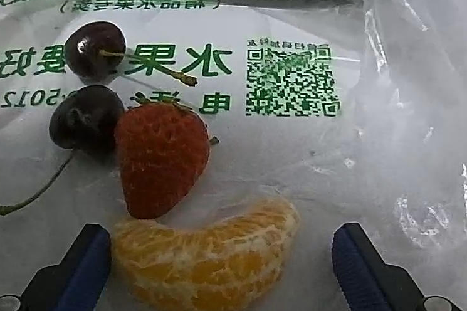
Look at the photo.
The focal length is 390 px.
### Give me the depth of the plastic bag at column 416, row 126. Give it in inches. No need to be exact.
Approximately 5 in.

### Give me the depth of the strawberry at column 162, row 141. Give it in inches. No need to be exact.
Approximately 5 in.

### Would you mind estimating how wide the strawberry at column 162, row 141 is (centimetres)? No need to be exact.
Approximately 3 cm.

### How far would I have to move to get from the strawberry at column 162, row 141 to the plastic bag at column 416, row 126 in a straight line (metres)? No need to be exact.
Approximately 0.09 m.

